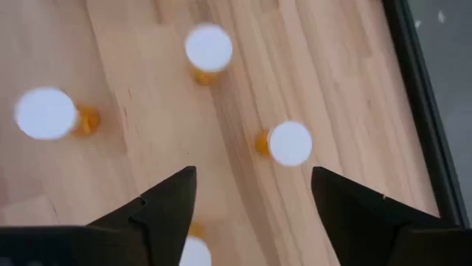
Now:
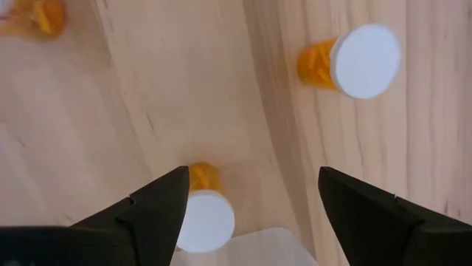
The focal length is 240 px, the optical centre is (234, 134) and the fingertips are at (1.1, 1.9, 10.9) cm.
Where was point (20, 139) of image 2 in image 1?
[54, 207]
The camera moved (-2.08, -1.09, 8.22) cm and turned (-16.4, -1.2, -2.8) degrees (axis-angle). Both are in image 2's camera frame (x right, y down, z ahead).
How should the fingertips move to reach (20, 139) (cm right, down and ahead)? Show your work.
Match in image 1: (54, 207)
Lens distortion: small
Without the rotation = (54, 207) rotated by (16.4, 1.2, 2.8) degrees = (67, 127)
Disparity in x = 67 - 20 = 47 px
Pixels from centre = 67 - 234 = -167 px
Depth = (focal length * move right - pixels from centre * move ahead) / disparity = (240 * (-2.08) - (-167) * 8.22) / 47 = (-499.2 - (-1372.74)) / 47 = 873.54 / 47 = 18.6 cm
Right of the camera ≈ -16.8 cm
Down from the camera ≈ 0.3 cm
Offset = (right, down, depth) - fingertips = (-16.8, 0.3, 18.6) - (1.1, 1.9, 10.9) = (-17.9, -1.6, 7.7) cm
Between the fingers? no
